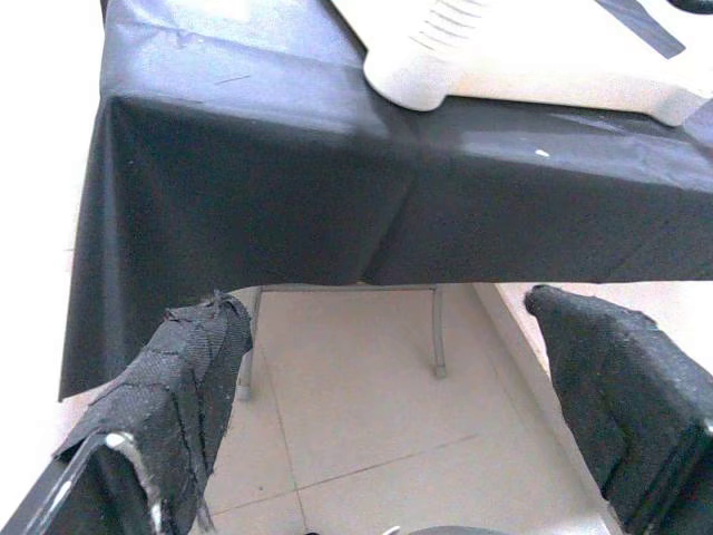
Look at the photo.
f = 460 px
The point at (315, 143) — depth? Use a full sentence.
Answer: The point at (315, 143) appears at a camera distance of 23.9 cm.
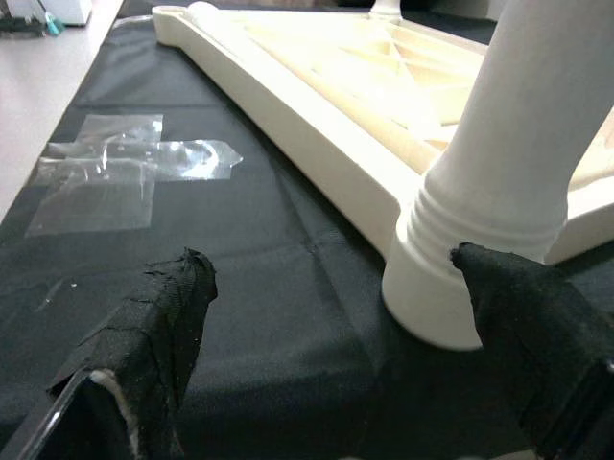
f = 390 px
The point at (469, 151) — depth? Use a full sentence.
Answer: The point at (469, 151) appears at a camera distance of 12.1 cm.
